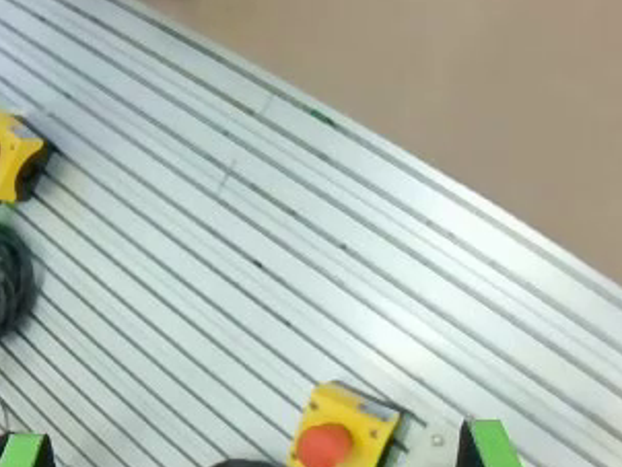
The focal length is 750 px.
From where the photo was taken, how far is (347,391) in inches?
25.26

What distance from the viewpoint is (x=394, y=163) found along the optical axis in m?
0.659

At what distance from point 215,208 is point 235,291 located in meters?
0.084

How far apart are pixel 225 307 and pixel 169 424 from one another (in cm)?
14.4

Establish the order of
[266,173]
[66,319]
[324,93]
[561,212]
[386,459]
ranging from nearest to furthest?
[561,212]
[324,93]
[386,459]
[266,173]
[66,319]

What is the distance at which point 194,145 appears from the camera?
740 millimetres

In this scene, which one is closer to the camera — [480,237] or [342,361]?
[480,237]

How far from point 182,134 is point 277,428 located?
1.009 feet

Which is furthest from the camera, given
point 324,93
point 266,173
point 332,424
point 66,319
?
point 66,319

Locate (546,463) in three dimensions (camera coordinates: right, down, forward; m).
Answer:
(0.204, 0.196, 0.599)

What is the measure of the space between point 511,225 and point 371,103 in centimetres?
17.9

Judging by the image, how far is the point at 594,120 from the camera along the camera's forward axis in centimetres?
46.2

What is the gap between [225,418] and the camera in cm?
72.5

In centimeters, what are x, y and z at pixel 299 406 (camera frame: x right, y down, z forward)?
(-0.9, 16.3, 69.3)

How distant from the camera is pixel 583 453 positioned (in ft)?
1.925

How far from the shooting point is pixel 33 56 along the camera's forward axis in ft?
2.728

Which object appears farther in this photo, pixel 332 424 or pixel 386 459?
pixel 386 459

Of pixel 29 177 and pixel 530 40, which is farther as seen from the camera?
pixel 29 177

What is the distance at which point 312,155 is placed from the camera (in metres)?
0.689

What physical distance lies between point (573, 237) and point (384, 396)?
0.261 metres

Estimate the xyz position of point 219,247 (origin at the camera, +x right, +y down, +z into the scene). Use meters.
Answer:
(-0.089, 0.014, 0.729)

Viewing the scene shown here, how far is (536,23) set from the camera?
476 millimetres

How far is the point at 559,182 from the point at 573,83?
0.216 feet
